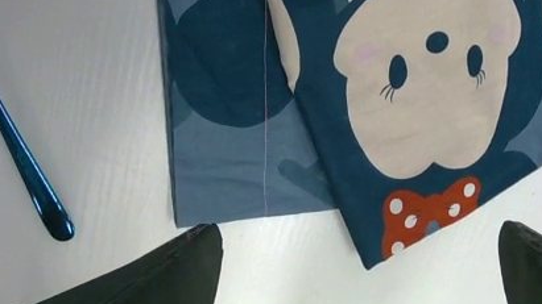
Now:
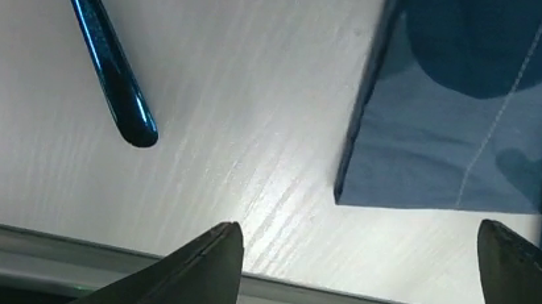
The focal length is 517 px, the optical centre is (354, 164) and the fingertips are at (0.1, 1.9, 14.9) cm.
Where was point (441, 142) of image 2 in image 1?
[235, 165]
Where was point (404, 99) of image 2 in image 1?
[195, 137]
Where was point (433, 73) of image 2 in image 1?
[207, 115]
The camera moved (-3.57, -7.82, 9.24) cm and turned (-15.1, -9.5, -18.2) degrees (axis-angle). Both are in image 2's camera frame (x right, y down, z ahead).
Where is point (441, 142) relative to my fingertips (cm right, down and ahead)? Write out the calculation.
Match in image 1: (235, 165)
Lens distortion: small
With the camera's turn undone = (235, 165) rotated by (15.1, 9.5, 18.2) degrees = (346, 4)
Disparity in y = 4 - 142 = -138 px
Pixels from centre = 4 - 164 = -160 px
Depth = (focal length * move down - pixels from centre * move ahead) / disparity = (517 * (-7.82) - (-160) * 9.24) / (-138) = (-4042.94 - (-1478.4)) / (-138) = -2564.54 / (-138) = 18.6 cm
Right of the camera = (x - centre x) * depth / focal length = (441 - 354) * 18.6 / 517 = 3.1 cm
Down from the camera = (y - centre y) * depth / focal length = (142 - 164) * 18.6 / 517 = -0.8 cm
Offset = (right, down, depth) - fingertips = (3.1, -0.8, 18.6) - (0.1, 1.9, 14.9) = (3.0, -2.7, 3.7) cm
Is that point where the fingertips would close? no
